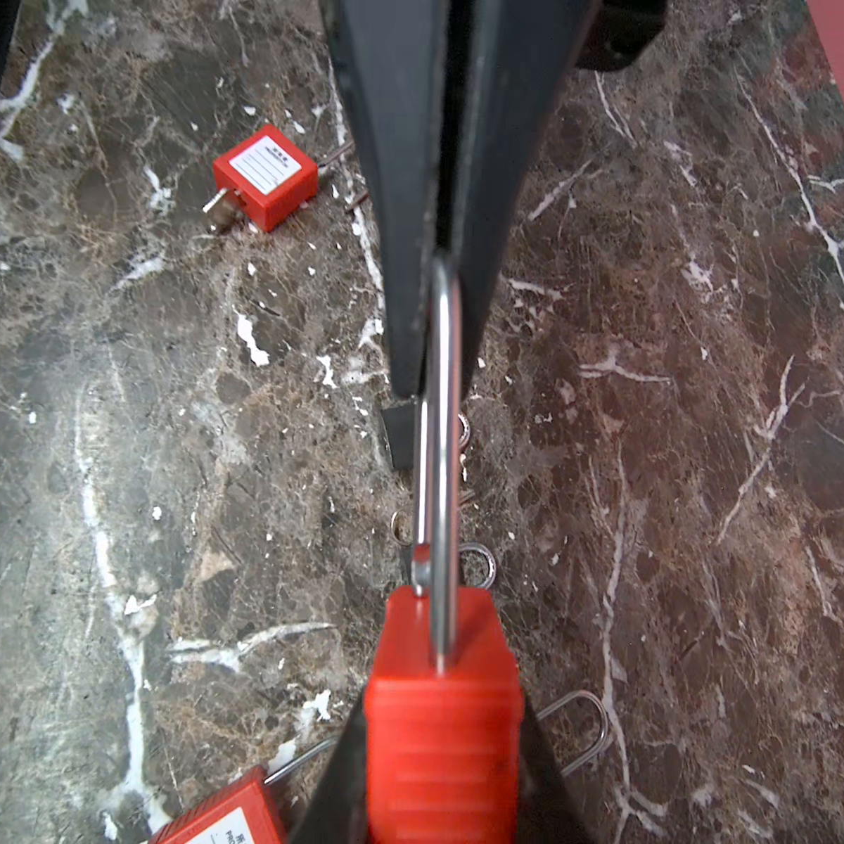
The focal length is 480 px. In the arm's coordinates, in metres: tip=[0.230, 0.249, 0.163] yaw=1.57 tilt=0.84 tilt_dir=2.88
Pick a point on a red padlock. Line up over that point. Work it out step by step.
Red padlock: pixel (442, 722)
Where the gripper would land: (342, 651)
Error right in the picture: about -0.008 m (measured parallel to the ground, though from here the point appears right of the landing spot)
Error up in the picture: about 0.003 m
Picture right, in the arm's axes = (cos(yaw), sin(yaw)) = (cos(1.57), sin(1.57)) = (0.001, 1.000)
Picture up, in the arm's axes = (-sin(yaw), cos(yaw)) = (-1.000, 0.001)
Move = error right * picture right + error up * picture up = -0.008 * (0.001, 1.000) + 0.003 * (-1.000, 0.001) = (-0.003, -0.008) m
New position = tip + move = (0.230, 0.249) + (-0.003, -0.008) = (0.227, 0.241) m
Distance to move = sqrt((-0.003)^2 + (-0.008)^2) = 0.009 m
Already lined up (within 0.02 m)? 0.009 < 0.02, so yes
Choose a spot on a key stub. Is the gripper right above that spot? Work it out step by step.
Key stub: pixel (217, 209)
Where the gripper would land: (342, 651)
Error right in the picture: about -0.086 m
Error up in the picture: about 0.224 m
Picture right, in the arm's axes = (cos(yaw), sin(yaw)) = (cos(1.57), sin(1.57)) = (0.001, 1.000)
Picture up, in the arm's axes = (-sin(yaw), cos(yaw)) = (-1.000, 0.001)
Move = error right * picture right + error up * picture up = -0.086 * (0.001, 1.000) + 0.224 * (-1.000, 0.001) = (-0.224, -0.086) m
New position = tip + move = (0.230, 0.249) + (-0.224, -0.086) = (0.006, 0.163) m
Distance to move = sqrt((-0.224)^2 + (-0.086)^2) = 0.240 m
Lined up (within 0.02 m)? 0.240 >= 0.02, so no
